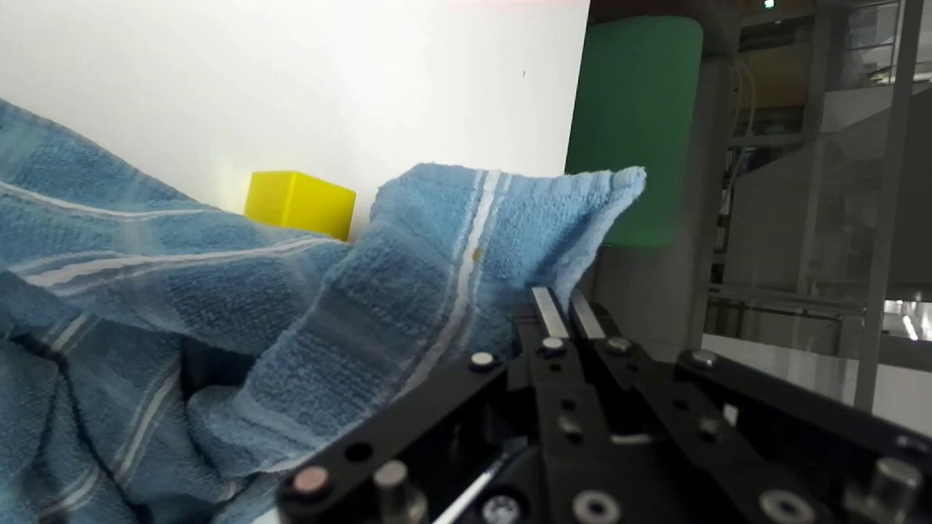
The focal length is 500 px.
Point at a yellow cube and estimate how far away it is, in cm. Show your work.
Position in the image: (298, 204)
Edges: (248, 191), (352, 212)
Size in the image = √((352 − 248)² + (212 − 191)²) = 106 px
Actual size ≈ 6.7 cm
Depth = focal length × actual size / size in the image = 500 × 6.7 / 106 = 31.6 cm
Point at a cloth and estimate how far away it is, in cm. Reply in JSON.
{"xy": [378, 312], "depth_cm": 17.0}
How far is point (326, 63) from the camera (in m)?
0.358
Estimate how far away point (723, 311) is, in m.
2.256
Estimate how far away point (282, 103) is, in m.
0.335
